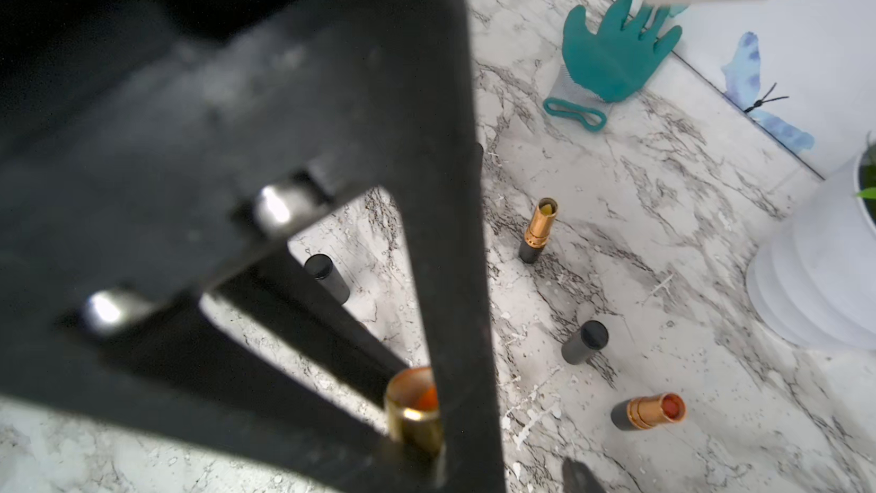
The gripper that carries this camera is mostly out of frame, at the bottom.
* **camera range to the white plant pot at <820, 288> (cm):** 24.1
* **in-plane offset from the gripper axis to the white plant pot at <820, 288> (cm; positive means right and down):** (23.3, 2.2)
